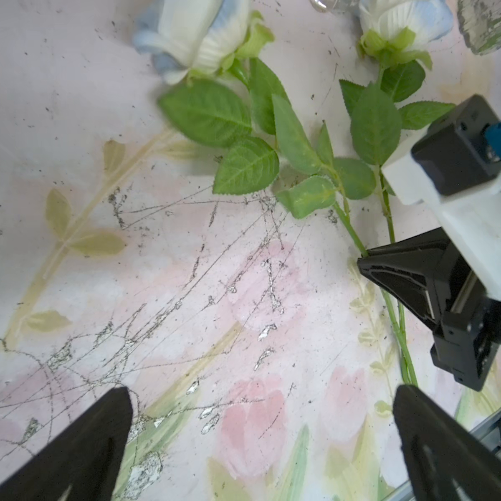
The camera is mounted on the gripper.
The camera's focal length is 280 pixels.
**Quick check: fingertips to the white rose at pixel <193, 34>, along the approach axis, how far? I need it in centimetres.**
The white rose at pixel <193, 34> is 15 centimetres ahead.

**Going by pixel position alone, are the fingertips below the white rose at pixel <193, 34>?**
Yes.

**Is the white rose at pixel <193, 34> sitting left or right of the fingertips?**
Left!

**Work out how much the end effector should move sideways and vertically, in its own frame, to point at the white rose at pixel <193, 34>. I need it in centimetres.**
The in-plane displacement from the gripper axis to the white rose at pixel <193, 34> amounts to 4 centimetres to the left and 12 centimetres up.

